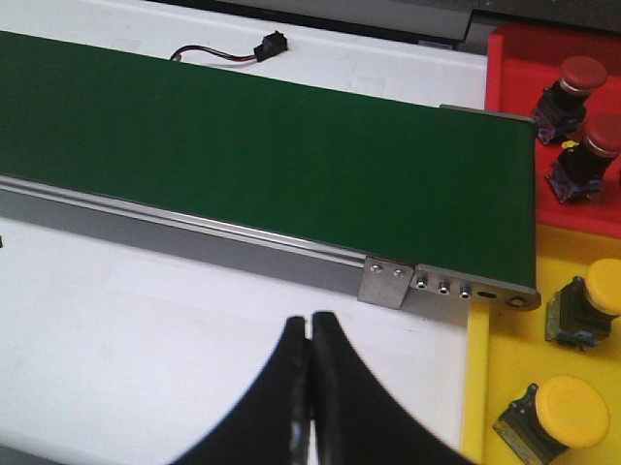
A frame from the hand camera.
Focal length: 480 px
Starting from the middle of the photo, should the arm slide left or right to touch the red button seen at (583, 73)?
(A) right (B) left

(A)

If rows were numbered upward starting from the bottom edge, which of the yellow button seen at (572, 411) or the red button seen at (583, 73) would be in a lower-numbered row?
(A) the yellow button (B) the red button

(A)

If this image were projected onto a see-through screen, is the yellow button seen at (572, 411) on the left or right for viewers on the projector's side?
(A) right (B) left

(A)

